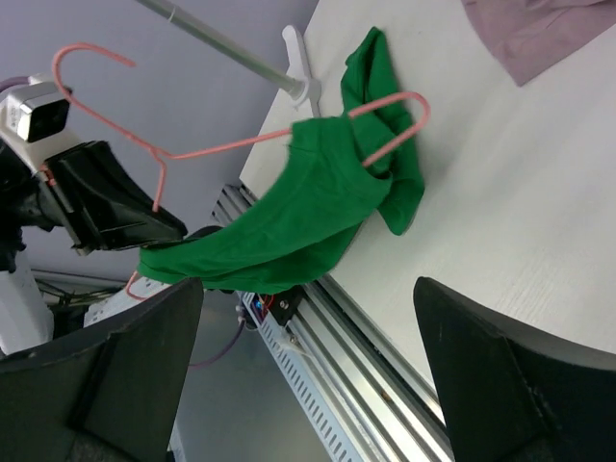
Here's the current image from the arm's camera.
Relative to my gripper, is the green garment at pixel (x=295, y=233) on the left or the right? Left
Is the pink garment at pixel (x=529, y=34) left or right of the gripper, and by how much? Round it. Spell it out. Right by twenty-two centimetres
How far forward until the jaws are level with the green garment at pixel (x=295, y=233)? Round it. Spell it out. Fifteen centimetres
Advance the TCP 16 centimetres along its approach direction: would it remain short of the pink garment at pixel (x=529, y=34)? Yes
